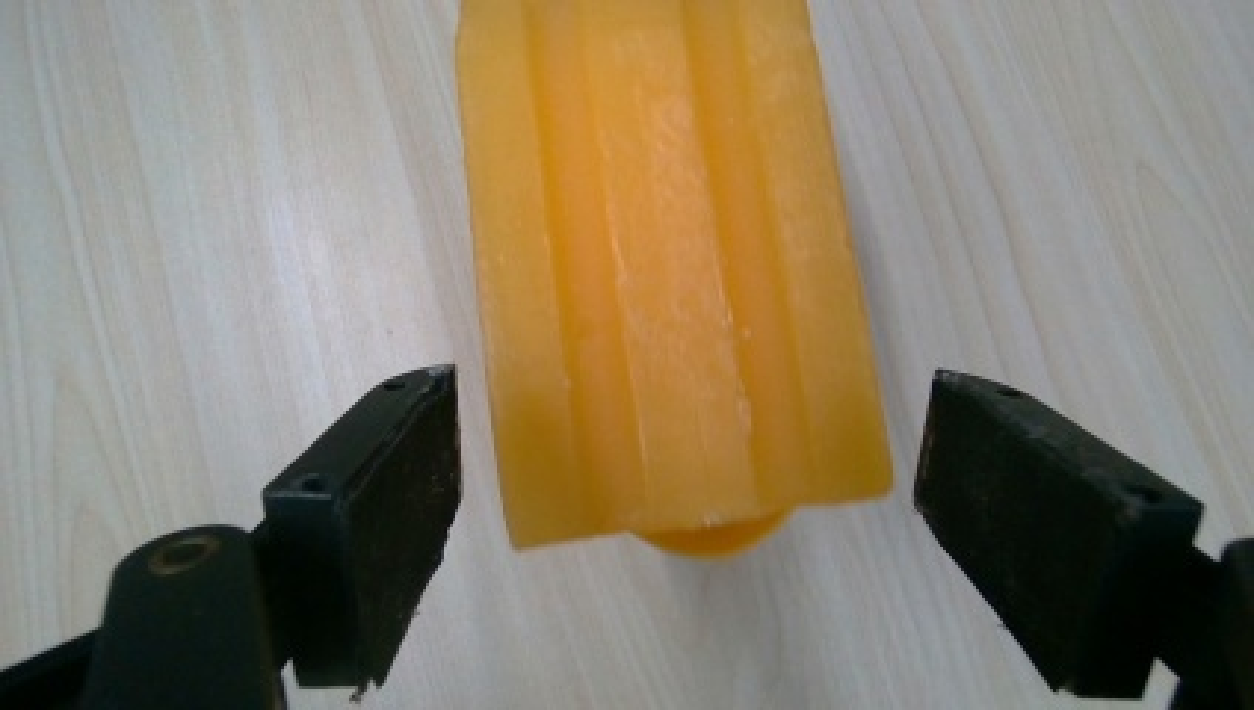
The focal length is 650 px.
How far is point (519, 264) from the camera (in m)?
0.118
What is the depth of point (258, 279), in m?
0.205
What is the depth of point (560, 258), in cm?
11.8
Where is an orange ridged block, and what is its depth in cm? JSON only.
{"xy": [684, 389], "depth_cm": 11.6}
